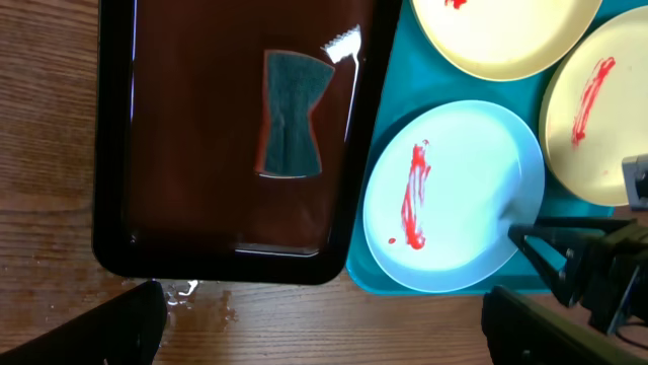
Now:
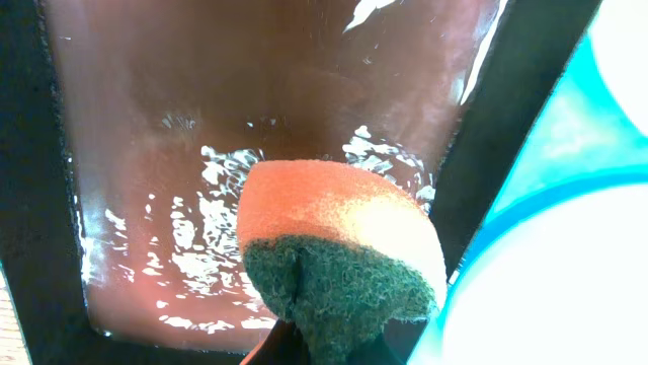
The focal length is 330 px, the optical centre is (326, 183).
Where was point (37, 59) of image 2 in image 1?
[124, 27]
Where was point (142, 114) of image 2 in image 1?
[180, 64]
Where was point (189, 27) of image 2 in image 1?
[215, 13]
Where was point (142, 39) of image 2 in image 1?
[186, 19]
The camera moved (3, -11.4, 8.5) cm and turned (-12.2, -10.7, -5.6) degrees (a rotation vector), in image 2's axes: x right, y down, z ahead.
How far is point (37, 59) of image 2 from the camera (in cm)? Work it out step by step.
Match in image 1: (124, 27)
Lens distortion: small
Corrected for the turn = (124, 27) rotated by (12.2, 10.7, 5.6) degrees = (200, -68)
Parallax in x = 200 - 37 = 163 px
Pixels from centre = 200 - 326 = -126 px
Depth = (focal length * move right - pixels from centre * move ahead) / parallax = (330 * 3 - (-126) * 8.5) / 163 = (990 - (-1071)) / 163 = 2061 / 163 = 12.6 cm
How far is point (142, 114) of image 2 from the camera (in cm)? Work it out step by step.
Match in image 1: (180, 64)
Lens distortion: small
Corrected for the turn = (180, 64) rotated by (12.2, 10.7, 5.6) degrees = (253, -25)
Parallax in y = -25 - 114 = -139 px
Pixels from centre = -25 - 183 = -208 px
Depth = (focal length * move down - pixels from centre * move ahead) / parallax = (330 * (-11.4) - (-208) * 8.5) / (-139) = (-3762 - (-1768)) / (-139) = -1994 / (-139) = 14.3 cm
